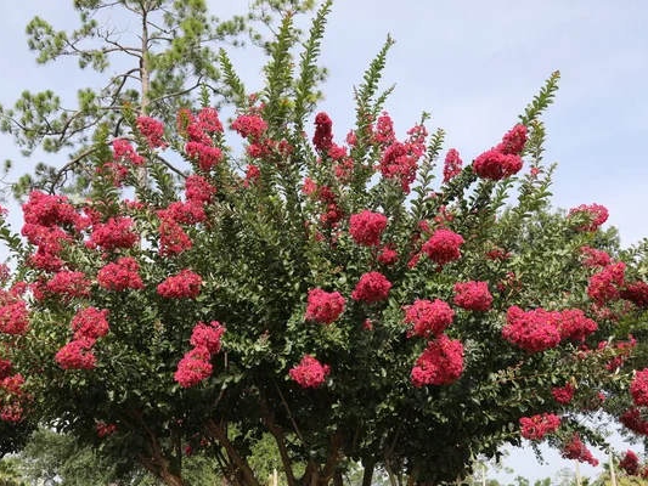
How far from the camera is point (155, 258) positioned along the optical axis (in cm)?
662

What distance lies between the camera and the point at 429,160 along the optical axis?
629cm

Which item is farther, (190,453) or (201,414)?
(190,453)

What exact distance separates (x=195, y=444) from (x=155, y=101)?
9529 mm

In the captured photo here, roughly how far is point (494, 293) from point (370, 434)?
6.38 ft

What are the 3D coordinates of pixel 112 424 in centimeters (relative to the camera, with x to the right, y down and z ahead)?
(-227, 195, 711)

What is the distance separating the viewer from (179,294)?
5.83 metres

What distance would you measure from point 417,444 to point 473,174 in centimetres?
277

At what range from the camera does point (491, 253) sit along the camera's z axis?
21.1ft

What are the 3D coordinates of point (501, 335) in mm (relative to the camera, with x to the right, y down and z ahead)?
(1617, 847, 6040)

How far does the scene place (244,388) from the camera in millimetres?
6978

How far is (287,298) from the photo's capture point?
6.21m

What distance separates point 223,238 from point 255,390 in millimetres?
1692

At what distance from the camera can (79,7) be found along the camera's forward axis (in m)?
15.9

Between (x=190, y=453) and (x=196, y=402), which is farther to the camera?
(x=190, y=453)

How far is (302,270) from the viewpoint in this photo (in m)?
6.23

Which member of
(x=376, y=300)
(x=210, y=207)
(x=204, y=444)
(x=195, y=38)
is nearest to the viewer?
(x=376, y=300)

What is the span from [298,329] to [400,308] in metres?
0.94

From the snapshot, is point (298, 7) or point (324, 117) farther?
point (298, 7)

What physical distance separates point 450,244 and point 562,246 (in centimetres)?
243

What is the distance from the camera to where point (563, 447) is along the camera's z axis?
26.3 feet

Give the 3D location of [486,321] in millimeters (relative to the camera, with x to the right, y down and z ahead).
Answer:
(1483, 714, 6035)

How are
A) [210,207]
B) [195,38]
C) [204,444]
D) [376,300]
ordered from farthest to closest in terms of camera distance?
[195,38] → [204,444] → [210,207] → [376,300]
